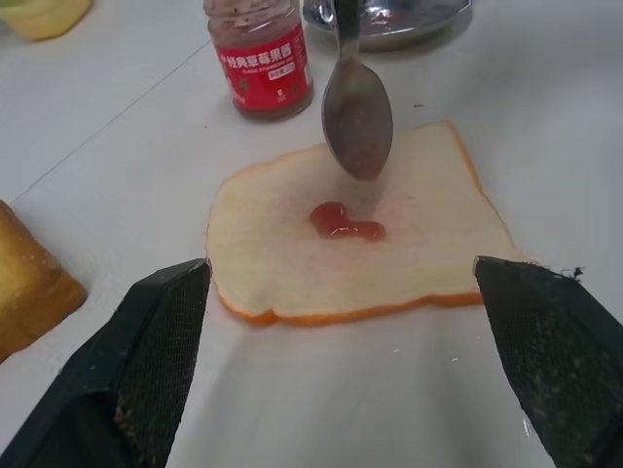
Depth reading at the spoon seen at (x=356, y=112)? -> 13.9 cm.
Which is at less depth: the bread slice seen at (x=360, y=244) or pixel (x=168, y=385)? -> Pixel (x=168, y=385).
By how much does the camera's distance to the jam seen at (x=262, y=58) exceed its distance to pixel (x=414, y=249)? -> 6.2 cm.
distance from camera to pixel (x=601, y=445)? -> 6.0 cm.
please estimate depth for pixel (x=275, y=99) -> 24.3 cm.
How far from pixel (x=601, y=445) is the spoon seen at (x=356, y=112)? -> 11.4 cm.
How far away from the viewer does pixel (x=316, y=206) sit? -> 18.4 cm.
